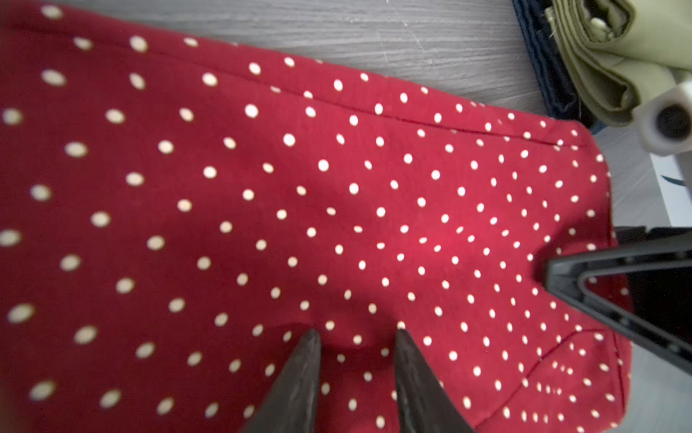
Point [299, 87] — depth?
A: 6 centimetres
B: 10 centimetres
C: 3 centimetres
D: 17 centimetres
=> B: 10 centimetres
How far off is point [380, 343] from point [457, 391]?
A: 5 centimetres
B: 12 centimetres
C: 8 centimetres
=> A: 5 centimetres
Does point [457, 391] lie farther from the camera than point [187, 361]?
A: No
B: Yes
=> B: Yes
camera to point [380, 343] distance pls
A: 4 centimetres
B: 7 centimetres
C: 16 centimetres
D: 11 centimetres
=> D: 11 centimetres
How far apart, point to point, are point [602, 418] and point [245, 194]?
A: 23 centimetres
B: 35 centimetres
=> A: 23 centimetres
What's the range from the camera to point [365, 310]?
A: 16 centimetres
B: 10 centimetres
=> B: 10 centimetres
For point [602, 418] and point [245, 194], which is farther from the camera?
A: point [602, 418]
B: point [245, 194]
=> A: point [602, 418]
